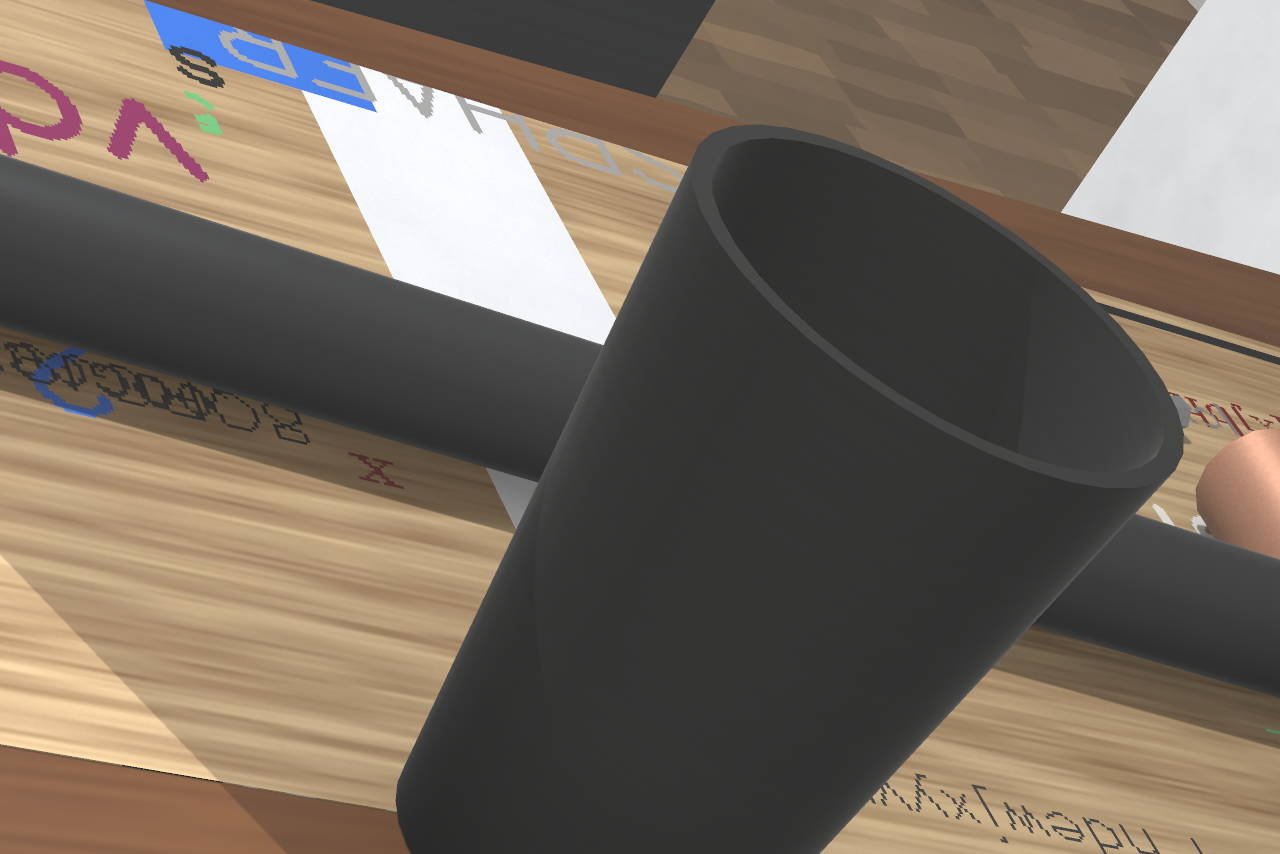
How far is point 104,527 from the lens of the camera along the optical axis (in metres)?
0.505

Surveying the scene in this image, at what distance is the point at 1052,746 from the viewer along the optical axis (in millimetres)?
601

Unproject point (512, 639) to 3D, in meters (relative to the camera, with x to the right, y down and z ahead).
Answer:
(-0.017, 0.028, 0.462)

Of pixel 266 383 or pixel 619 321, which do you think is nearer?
pixel 619 321

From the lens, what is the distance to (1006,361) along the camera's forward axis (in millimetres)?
484

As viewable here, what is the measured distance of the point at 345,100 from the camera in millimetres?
664

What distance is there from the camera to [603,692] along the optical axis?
0.450 m

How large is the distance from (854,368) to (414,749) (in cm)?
10.2

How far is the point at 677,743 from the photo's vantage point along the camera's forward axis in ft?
1.473

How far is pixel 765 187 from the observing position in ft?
1.548

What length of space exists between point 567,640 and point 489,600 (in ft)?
0.075

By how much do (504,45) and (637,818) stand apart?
2.456ft

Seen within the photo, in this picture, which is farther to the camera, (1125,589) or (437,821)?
(1125,589)

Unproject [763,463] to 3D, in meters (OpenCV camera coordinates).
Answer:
(0.015, 0.004, 0.428)

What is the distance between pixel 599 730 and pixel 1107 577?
18.9 centimetres

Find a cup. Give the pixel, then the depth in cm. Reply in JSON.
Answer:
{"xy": [785, 517], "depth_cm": 43.0}

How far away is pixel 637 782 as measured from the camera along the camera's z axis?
453mm

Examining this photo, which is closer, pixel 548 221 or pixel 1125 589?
pixel 1125 589
